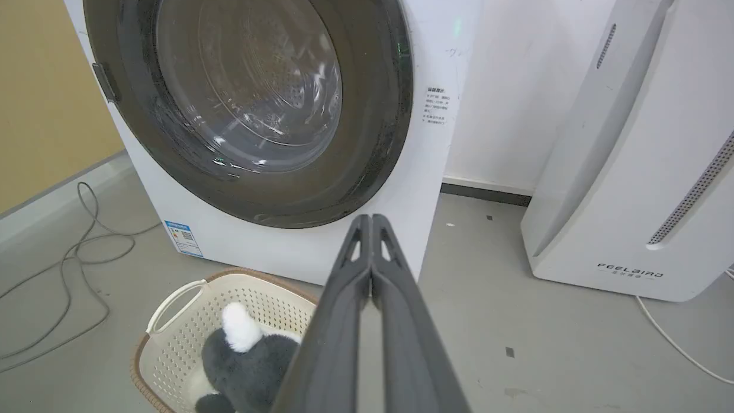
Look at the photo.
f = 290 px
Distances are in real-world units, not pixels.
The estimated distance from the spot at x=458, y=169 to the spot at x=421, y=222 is twenty-one inches.
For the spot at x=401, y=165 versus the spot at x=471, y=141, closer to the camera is the spot at x=401, y=165.
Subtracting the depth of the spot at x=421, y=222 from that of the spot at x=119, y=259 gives ten inches.
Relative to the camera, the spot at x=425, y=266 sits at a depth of thirty-one inches.
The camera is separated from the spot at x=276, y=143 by twenty inches.
